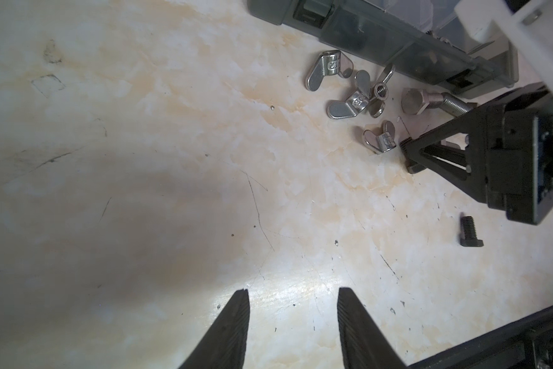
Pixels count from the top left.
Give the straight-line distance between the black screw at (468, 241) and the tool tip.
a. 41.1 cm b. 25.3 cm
b

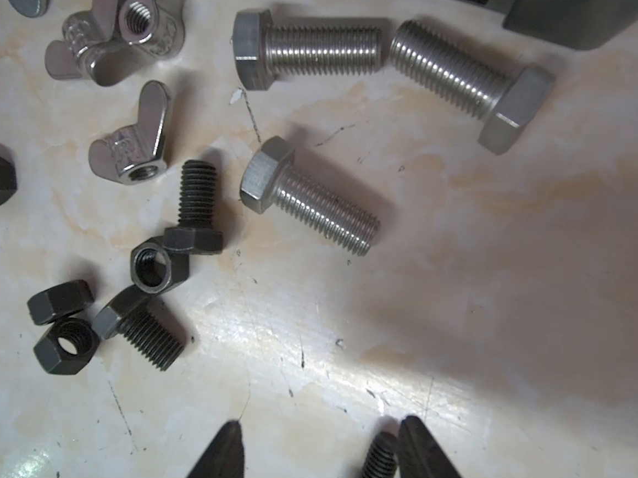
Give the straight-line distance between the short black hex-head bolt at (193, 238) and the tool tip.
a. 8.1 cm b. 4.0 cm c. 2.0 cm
a

